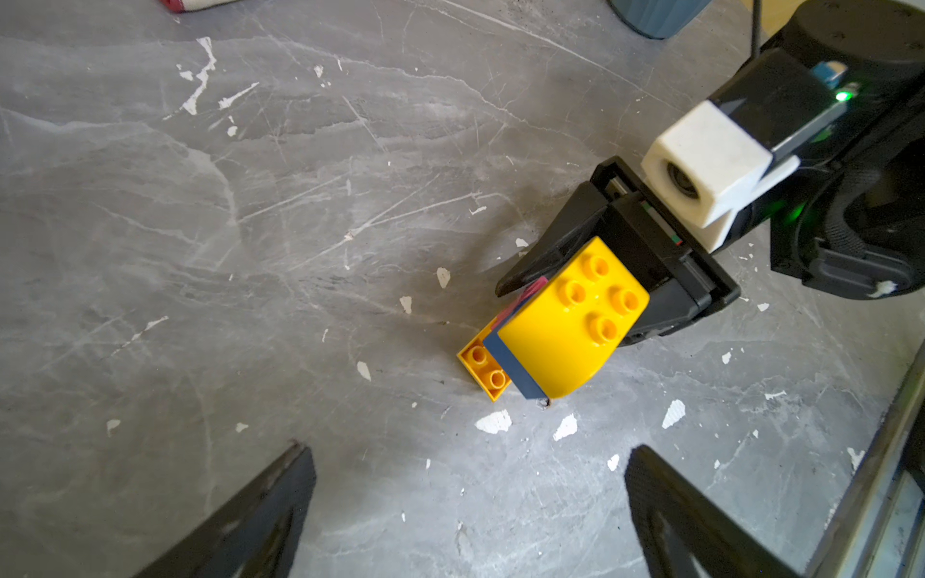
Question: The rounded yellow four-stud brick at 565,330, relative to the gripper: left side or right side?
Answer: right

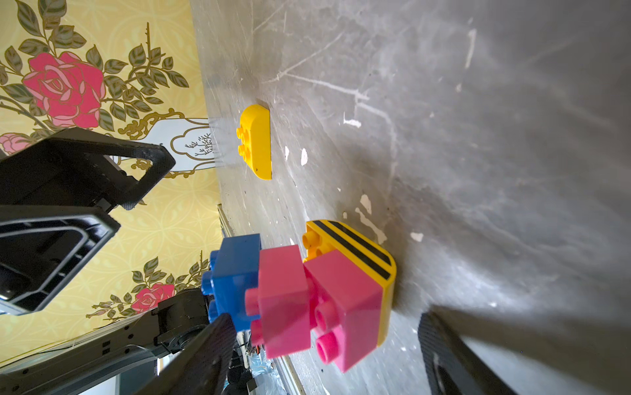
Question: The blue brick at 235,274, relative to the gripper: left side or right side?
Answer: left

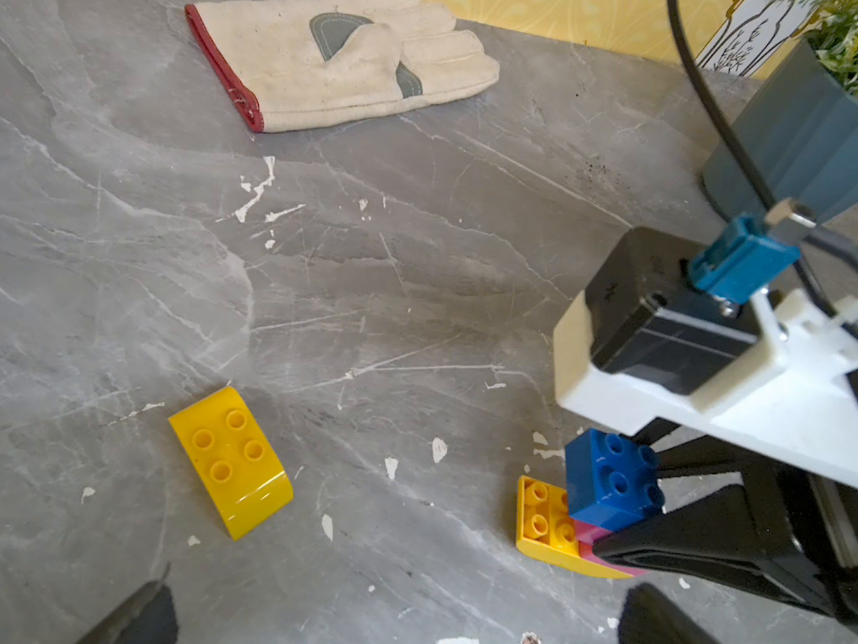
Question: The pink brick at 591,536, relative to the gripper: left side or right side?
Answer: right

